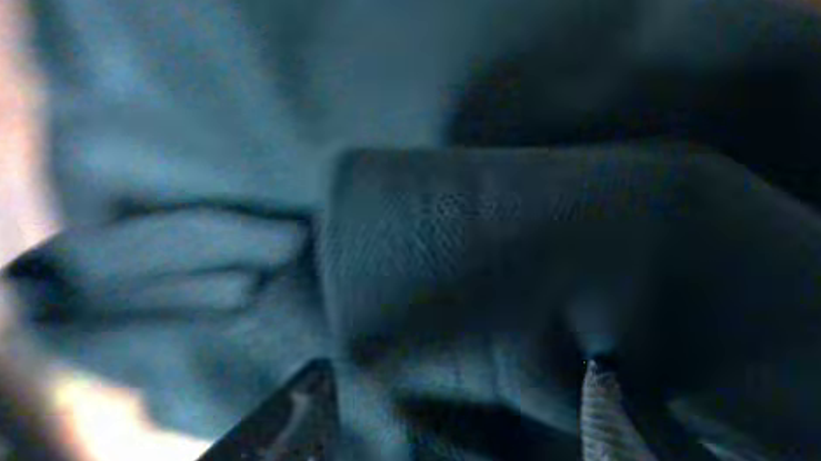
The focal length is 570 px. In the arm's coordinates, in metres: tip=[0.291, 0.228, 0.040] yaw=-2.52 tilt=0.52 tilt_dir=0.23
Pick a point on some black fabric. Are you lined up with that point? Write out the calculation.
Black fabric: pixel (385, 110)
Where the gripper would land: (518, 339)
Gap right in the image ≈ -0.046 m
Gap up in the image ≈ 0.043 m
Image right, in the arm's axes = (cos(yaw), sin(yaw)) = (cos(-2.52), sin(-2.52)) = (-0.813, -0.582)
Image up, in the arm's axes = (-sin(yaw), cos(yaw)) = (0.582, -0.813)
Move = gap right × image right + gap up × image up = -0.046 × (-0.813, -0.582) + 0.043 × (0.582, -0.813) = (0.062, -0.008) m
New position = tip + move = (0.291, 0.228) + (0.062, -0.008) = (0.353, 0.220) m
Distance to move = √(0.062² + (-0.008)²) = 0.063 m
Lined up (within 0.02 m)? 0.063 ≥ 0.02, so no
